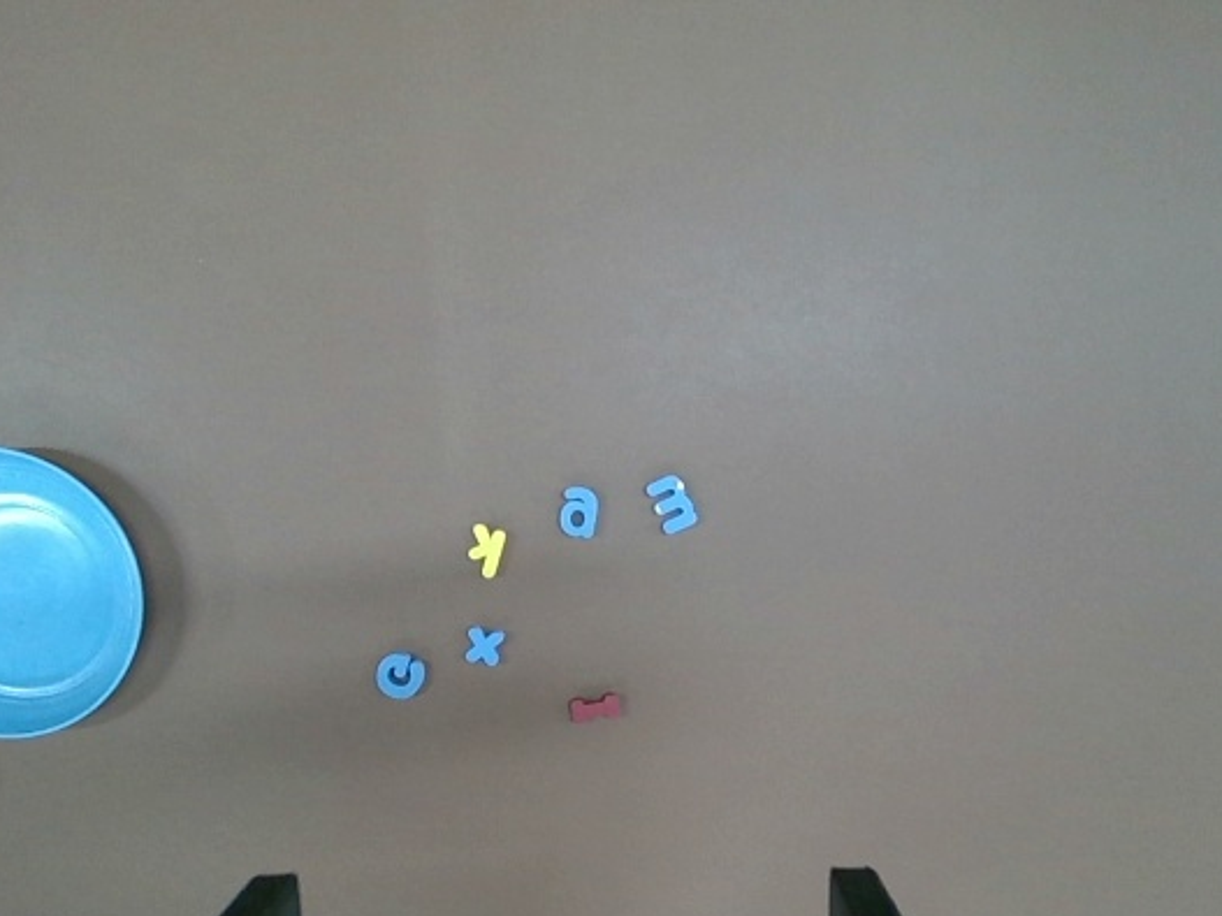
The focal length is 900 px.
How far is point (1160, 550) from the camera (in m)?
0.61
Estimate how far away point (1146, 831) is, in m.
0.64
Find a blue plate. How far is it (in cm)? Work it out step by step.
Pixel: (8, 573)
Endpoints: (10, 451), (10, 736)
Size in pixels = 736 - 451 = 285 px
Real size: about 19.5 cm
Depth = focal length * real size / size in pixels = 900 * 19.5 / 285 = 61.6 cm
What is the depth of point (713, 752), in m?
0.63
